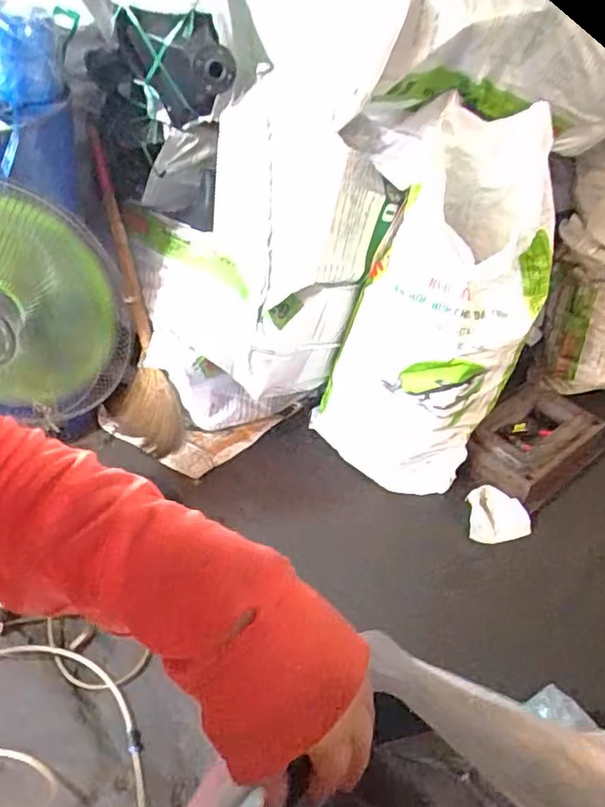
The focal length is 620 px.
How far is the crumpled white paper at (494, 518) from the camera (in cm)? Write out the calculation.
Edges: (468, 519), (530, 519)
True size ≈ 17.0 cm
Size in the image = 530 - 468 = 62 px
Depth = focal length × true size / size in the image = 620 × 17.0 / 62 = 170.0 cm
